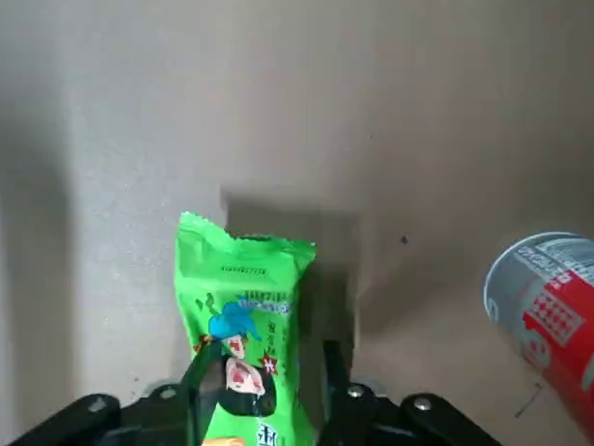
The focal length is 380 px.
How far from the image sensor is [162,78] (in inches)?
6.22

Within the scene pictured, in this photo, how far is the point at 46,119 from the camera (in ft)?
0.554

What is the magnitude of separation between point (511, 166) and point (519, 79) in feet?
0.108

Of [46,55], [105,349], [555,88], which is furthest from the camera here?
[105,349]

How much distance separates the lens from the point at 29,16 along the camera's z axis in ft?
0.521

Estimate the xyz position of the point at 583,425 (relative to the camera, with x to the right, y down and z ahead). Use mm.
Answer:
(77, 55, 101)

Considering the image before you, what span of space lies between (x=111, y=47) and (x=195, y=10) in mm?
40

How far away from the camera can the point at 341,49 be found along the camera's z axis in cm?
14.7

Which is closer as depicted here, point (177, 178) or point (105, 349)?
point (177, 178)

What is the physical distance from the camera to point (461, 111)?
5.77 inches

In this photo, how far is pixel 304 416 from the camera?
170 millimetres

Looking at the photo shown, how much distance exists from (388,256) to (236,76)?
0.099 m

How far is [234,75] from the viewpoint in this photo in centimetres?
15.4

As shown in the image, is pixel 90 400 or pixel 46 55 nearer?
pixel 90 400

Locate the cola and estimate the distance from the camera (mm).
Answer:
(555, 311), 116 mm

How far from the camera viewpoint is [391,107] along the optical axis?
0.490ft

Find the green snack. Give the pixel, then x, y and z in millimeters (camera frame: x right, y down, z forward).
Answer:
(245,302), at (-19, 30, 141)

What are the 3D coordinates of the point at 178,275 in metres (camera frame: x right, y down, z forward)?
(-0.045, 0.020, 0.143)

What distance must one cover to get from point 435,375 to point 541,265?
73mm
